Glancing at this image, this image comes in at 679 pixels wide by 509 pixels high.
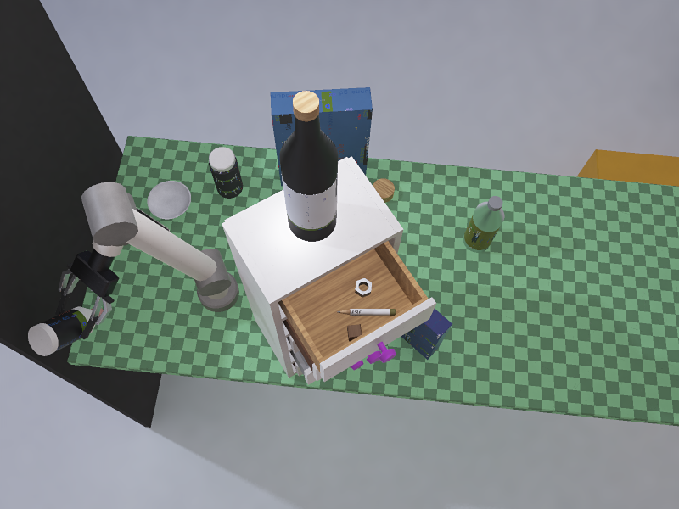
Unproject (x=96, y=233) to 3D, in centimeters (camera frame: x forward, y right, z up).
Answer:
(99.3, -37.1, 3.2)

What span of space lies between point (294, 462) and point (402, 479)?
1.217 feet

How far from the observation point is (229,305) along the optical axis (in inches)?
57.33

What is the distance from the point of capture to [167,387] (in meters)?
2.322

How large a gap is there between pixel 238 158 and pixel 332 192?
0.797 m

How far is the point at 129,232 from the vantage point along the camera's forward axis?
102.7 centimetres

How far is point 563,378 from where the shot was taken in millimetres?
1422

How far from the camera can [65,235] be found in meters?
1.464

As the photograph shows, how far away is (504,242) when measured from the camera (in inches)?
61.01

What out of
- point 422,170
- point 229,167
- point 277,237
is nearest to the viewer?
point 277,237

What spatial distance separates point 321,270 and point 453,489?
1.500 meters

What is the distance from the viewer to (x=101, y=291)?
4.086 ft

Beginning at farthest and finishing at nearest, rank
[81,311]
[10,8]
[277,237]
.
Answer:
[81,311]
[10,8]
[277,237]

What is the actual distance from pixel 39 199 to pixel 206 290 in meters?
0.386

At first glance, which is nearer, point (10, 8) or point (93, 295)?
point (10, 8)

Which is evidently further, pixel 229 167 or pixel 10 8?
pixel 229 167

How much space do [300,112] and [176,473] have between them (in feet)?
5.910

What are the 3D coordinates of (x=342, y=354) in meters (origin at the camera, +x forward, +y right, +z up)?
(0.946, 0.004, -0.145)

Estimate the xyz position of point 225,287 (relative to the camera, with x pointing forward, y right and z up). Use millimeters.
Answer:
(1370, -240, -69)

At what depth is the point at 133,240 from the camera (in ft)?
3.532

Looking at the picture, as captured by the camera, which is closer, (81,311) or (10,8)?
(10,8)

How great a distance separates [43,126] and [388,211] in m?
0.761

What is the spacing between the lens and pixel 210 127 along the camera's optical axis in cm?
275.7
